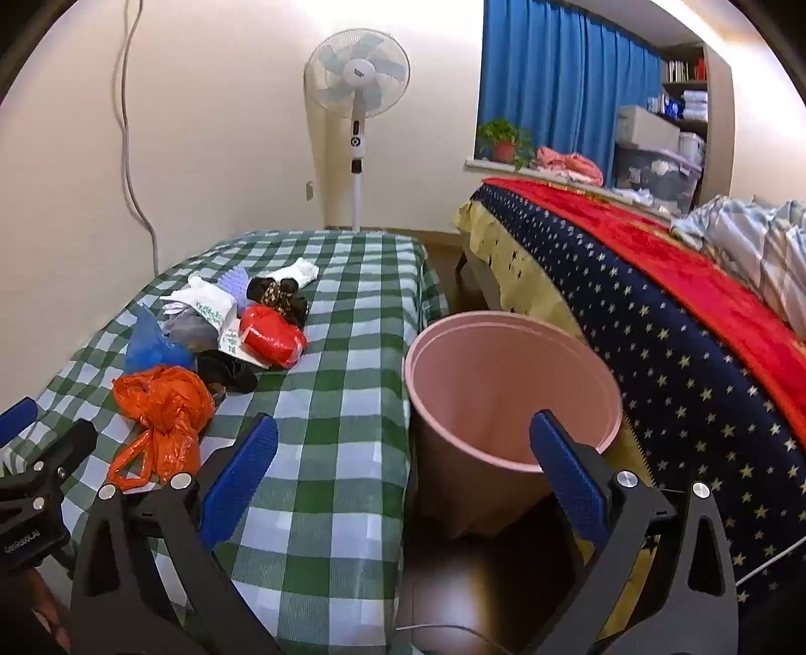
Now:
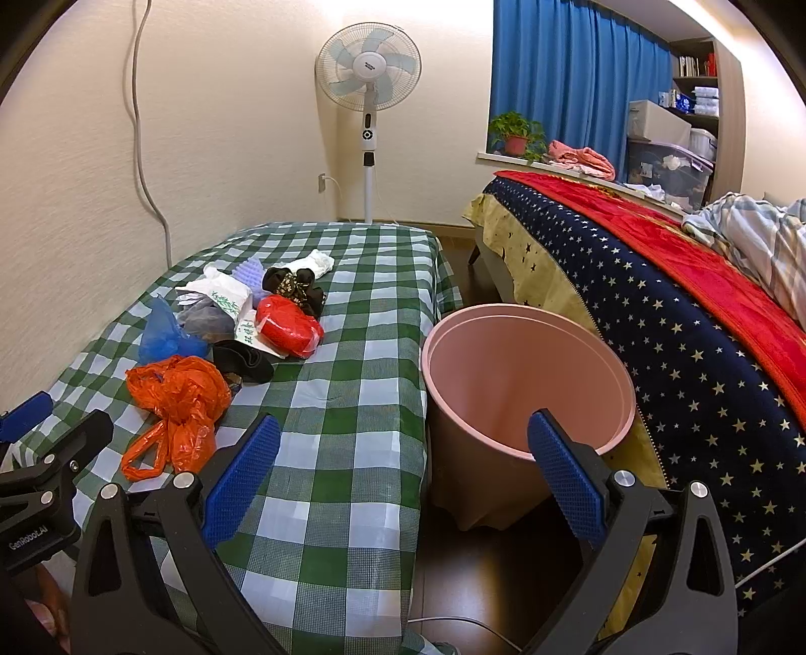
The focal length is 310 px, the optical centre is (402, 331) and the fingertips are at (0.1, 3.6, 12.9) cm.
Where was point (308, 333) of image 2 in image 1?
[291, 343]
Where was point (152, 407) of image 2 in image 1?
[138, 417]
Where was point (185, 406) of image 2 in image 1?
[169, 416]
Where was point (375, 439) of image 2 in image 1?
[357, 449]
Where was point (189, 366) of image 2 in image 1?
[174, 376]
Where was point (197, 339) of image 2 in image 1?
[182, 349]
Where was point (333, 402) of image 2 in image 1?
[316, 412]
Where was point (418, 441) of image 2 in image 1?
[401, 451]
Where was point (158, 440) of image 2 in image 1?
[144, 449]
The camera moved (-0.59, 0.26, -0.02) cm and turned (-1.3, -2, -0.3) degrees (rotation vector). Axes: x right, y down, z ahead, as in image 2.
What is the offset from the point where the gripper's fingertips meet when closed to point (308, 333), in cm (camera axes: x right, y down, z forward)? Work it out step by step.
In image 1: (291, 343)
Lens distortion: small
Without the rotation = (291, 343) rotated by (1.3, 2, 0.3) degrees = (303, 335)
Shift in x = 303 - 308 = -5 px, too small to triangulate
Depth by eye: about 29.4 cm
Right of the camera: about -9.3 cm
Down from the camera: about 0.3 cm
Offset = (right, down, depth) - fingertips = (-9.3, 0.3, 29.4) - (0.1, 3.6, 12.9) = (-9.4, -3.3, 16.5) cm
Between the fingers? no
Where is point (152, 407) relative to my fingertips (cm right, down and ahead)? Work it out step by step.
In image 1: (138, 417)
Lens distortion: too large to triangulate
Depth by eye: about 19.3 cm
Right of the camera: about -21.3 cm
Down from the camera: about 6.5 cm
Offset = (right, down, depth) - fingertips = (-21.3, 6.5, 19.3) - (0.1, 3.6, 12.9) = (-21.4, 2.9, 6.4) cm
Between the fingers? no
